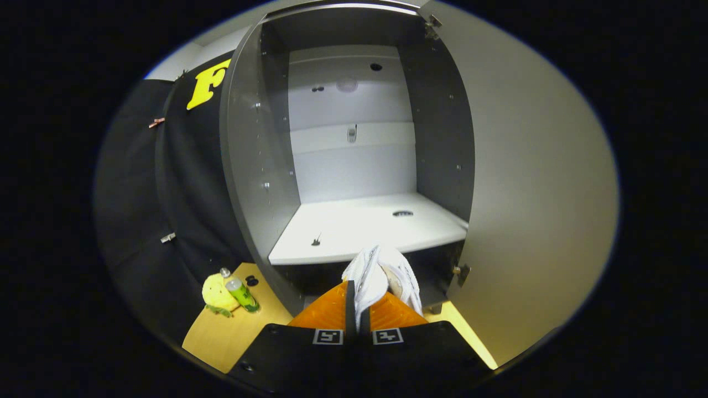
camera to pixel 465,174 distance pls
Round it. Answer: 28 centimeters
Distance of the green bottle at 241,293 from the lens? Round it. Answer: 37 centimeters
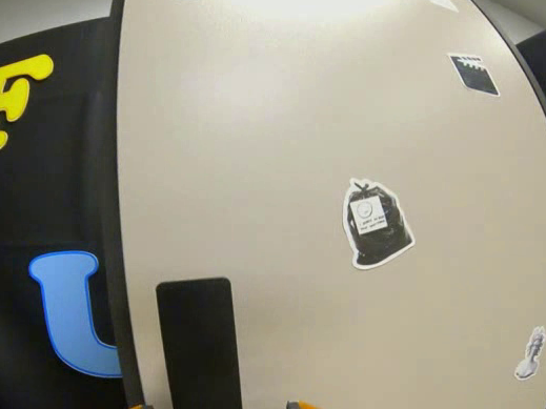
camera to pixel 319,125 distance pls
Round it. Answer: 20 centimeters
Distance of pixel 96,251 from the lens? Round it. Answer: 61 centimeters
